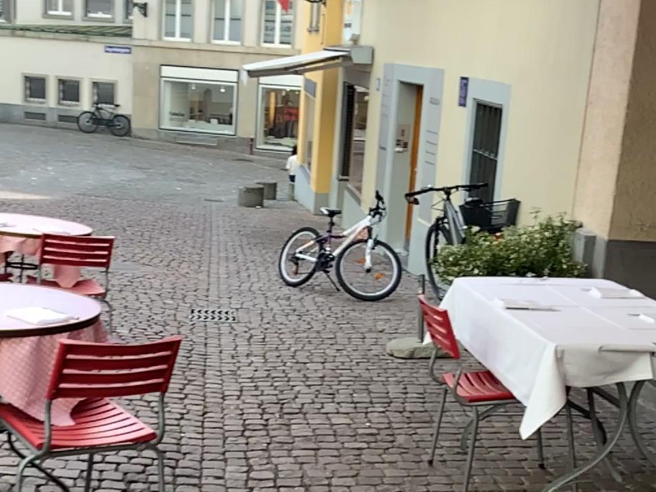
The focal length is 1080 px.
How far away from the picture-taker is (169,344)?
11.3 feet

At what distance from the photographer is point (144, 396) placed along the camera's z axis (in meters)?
3.33

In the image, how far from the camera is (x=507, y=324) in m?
4.14

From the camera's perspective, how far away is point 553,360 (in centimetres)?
381
